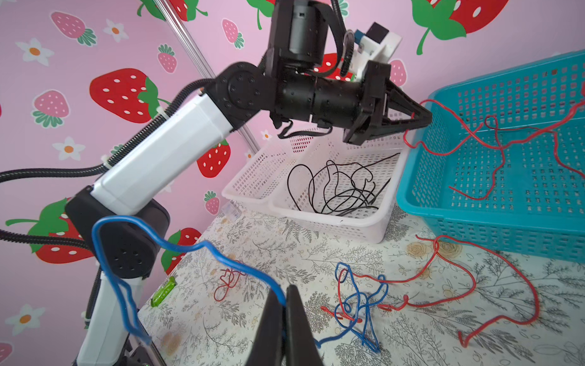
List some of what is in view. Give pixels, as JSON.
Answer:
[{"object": "blue cable", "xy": [182, 247]}]

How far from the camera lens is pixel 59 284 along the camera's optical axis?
553mm

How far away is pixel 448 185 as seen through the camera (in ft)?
1.36

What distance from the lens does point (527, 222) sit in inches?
8.80

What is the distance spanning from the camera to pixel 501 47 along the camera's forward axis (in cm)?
44.0

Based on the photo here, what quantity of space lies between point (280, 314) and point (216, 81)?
22.8 centimetres

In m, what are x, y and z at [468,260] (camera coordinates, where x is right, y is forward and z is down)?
(0.253, 0.319, 0.104)

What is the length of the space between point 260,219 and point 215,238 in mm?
178

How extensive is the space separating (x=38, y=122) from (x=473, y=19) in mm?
1048

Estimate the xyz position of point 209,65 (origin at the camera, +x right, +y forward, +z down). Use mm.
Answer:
(-342, 850, -455)

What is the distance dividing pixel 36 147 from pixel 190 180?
402 millimetres

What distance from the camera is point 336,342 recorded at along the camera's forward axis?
1.070 ft

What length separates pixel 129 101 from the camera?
0.67 metres

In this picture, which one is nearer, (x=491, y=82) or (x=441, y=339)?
(x=441, y=339)

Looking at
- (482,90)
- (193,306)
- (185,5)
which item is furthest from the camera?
(185,5)

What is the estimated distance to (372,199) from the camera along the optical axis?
47.6 centimetres

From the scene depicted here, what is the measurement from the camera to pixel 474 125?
0.47m

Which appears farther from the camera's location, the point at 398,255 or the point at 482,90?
the point at 482,90
